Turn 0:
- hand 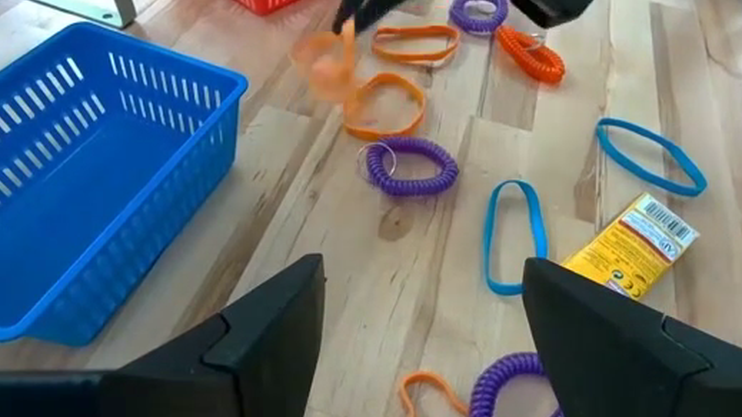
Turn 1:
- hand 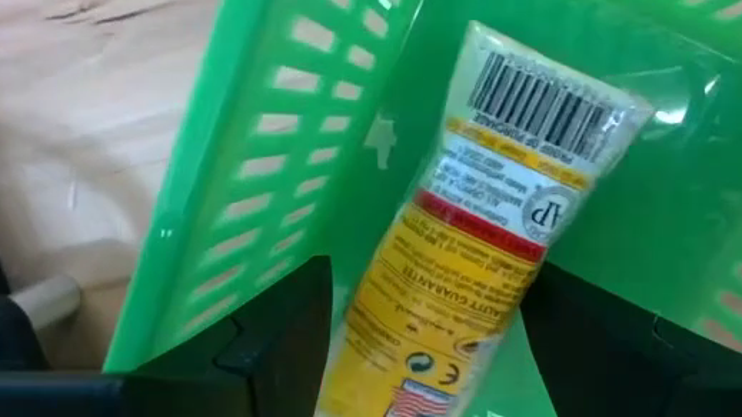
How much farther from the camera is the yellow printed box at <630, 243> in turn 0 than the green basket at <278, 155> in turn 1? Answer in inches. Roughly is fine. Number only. 7
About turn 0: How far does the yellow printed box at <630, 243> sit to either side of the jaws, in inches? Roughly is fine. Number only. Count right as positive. 5
